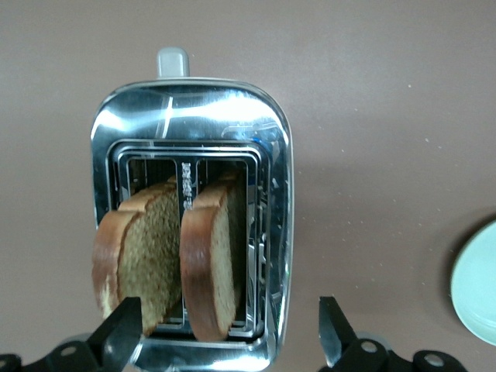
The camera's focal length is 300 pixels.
the bread slice at (212, 246) vert. offset from the gripper's centerline, wrist cam (millimeters) = up: 24
the toaster vert. offset from the gripper's centerline, wrist cam (millimeters) = up: 101
the toaster left/right of gripper = left
